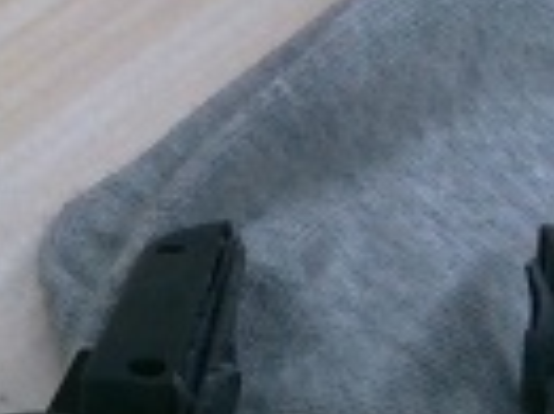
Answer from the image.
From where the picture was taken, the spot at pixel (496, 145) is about 0.12 metres away.
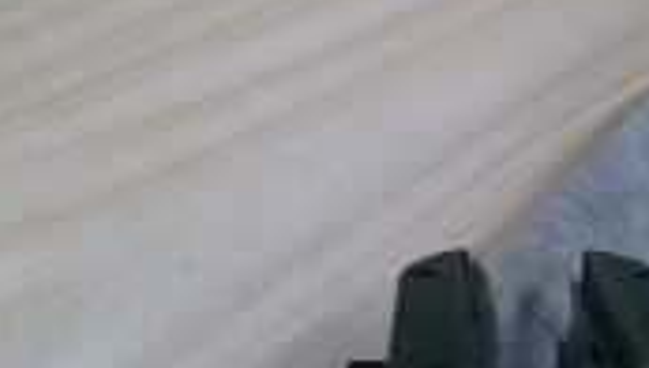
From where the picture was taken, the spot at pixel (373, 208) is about 0.13 metres away.
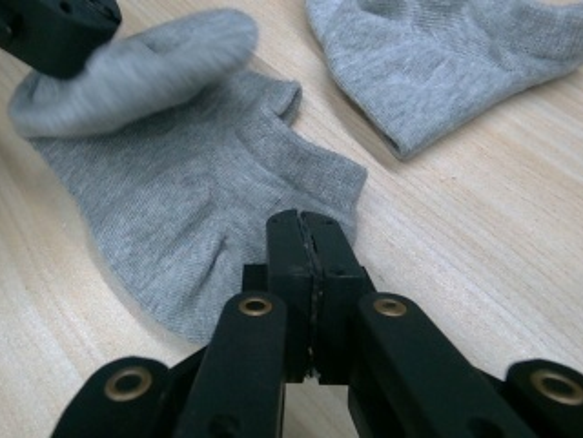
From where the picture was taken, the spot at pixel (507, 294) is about 0.11 metres away.
